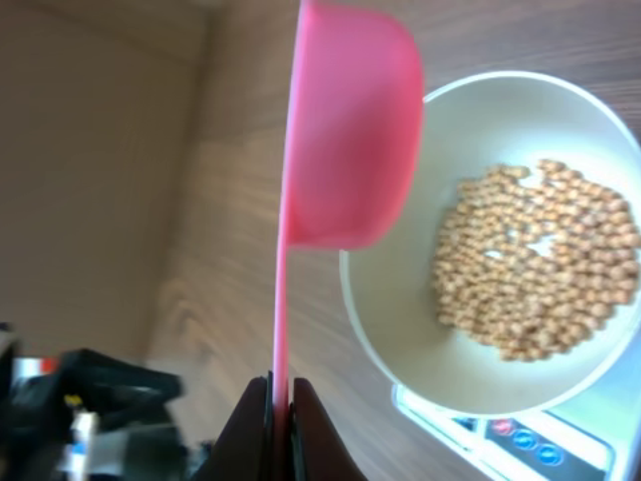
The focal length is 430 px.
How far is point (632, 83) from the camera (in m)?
0.246
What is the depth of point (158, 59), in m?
0.887
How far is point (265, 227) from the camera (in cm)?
59.5
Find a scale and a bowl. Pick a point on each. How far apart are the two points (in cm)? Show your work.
Scale: pixel (577, 441), depth ≈ 23.0 cm
Bowl: pixel (506, 118), depth ≈ 22.8 cm
Offset across the image ≈ 17.7 cm
Depth offset = 23.0 − 22.8 = 0.2 cm
Straight-line distance = √(offset across the image² + depth offset²) = √(17.7² + 0.2²) = 17.7 cm
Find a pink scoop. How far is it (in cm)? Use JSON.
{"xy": [355, 100], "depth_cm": 9.6}
